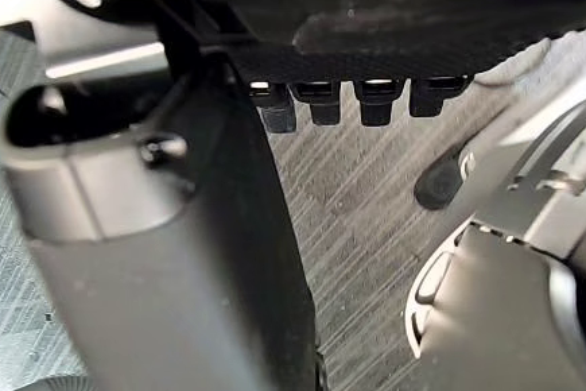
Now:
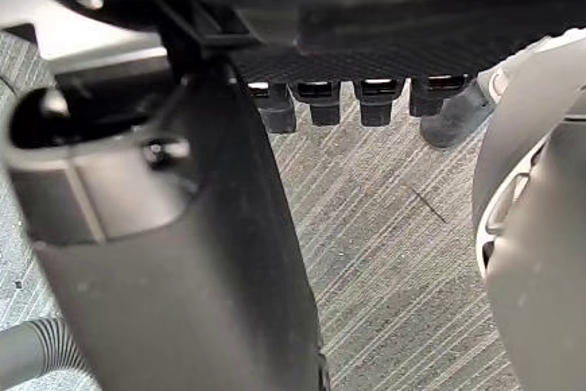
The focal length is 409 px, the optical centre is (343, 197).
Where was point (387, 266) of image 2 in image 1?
[386, 322]
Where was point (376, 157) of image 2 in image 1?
[377, 218]
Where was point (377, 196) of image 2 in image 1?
[378, 255]
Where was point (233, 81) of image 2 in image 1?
on the gripper
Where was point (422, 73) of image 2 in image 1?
on the gripper
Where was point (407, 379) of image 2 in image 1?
out of view
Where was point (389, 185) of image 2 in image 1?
[389, 245]
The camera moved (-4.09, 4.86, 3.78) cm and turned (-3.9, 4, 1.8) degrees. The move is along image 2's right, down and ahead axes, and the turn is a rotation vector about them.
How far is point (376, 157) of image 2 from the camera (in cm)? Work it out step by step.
In image 1: (377, 218)
Lens distortion: small
With the camera's turn undone = (377, 218) rotated by (3.9, -4, -1.8) degrees = (349, 189)
Parallax in y = 189 - 157 = 32 px
Pixels from centre = 189 - 197 = -8 px
Depth = (focal length * move down - pixels from centre * move ahead) / parallax = (409 * 4.86 - (-8) * 3.78) / 32 = (1987.74 - (-30.24)) / 32 = 2017.98 / 32 = 63.1 cm
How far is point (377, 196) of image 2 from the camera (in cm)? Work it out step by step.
In image 1: (378, 255)
Lens distortion: small
With the camera's turn undone = (378, 255) rotated by (3.9, -4, -1.8) degrees = (351, 226)
Parallax in y = 226 - 196 = 30 px
Pixels from centre = 226 - 197 = 29 px
Depth = (focal length * move down - pixels from centre * move ahead) / parallax = (409 * 4.86 - 29 * 3.78) / 30 = (1987.74 - 109.62) / 30 = 1878.12 / 30 = 62.6 cm
